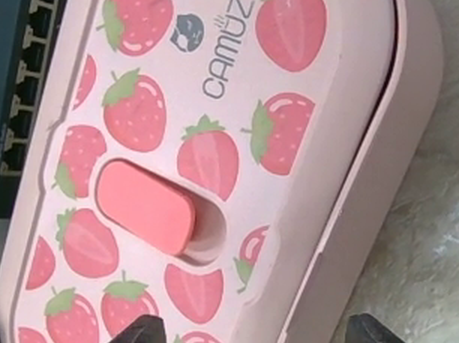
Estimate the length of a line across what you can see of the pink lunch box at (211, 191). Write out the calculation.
Physical span ≈ 11.4 cm
Endpoints: (36, 113), (363, 259)
Span in the image = √((363 - 36)² + (259 - 113)²) = 358 px
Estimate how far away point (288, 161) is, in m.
0.17
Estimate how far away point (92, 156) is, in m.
0.20
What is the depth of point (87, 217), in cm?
20.4
